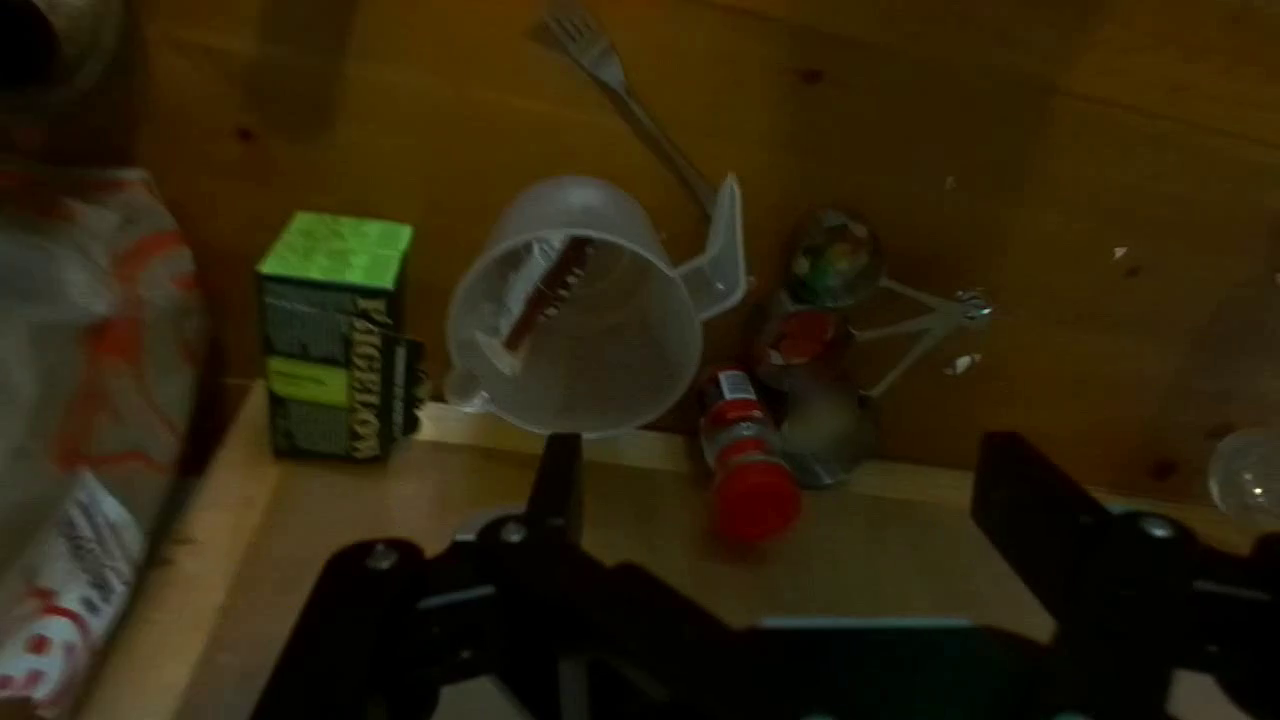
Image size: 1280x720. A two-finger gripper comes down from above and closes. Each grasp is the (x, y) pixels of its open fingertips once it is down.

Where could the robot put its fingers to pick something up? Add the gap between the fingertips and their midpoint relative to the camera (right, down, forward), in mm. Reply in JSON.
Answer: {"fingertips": [[448, 275], [589, 280]], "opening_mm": 83, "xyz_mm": [-75, -51, 436]}

